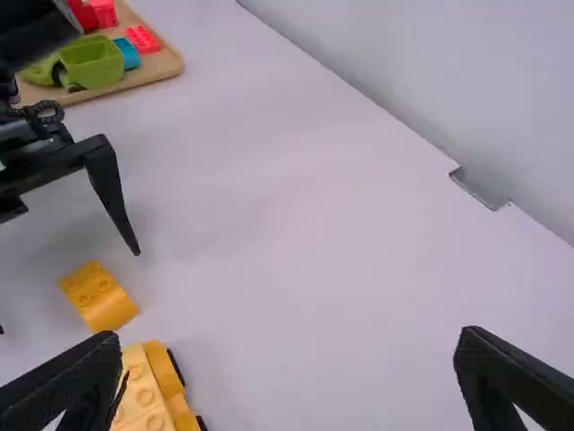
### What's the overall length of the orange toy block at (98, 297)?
Somewhere around 5.5cm.

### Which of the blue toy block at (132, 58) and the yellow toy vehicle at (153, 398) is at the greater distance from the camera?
That would be the blue toy block.

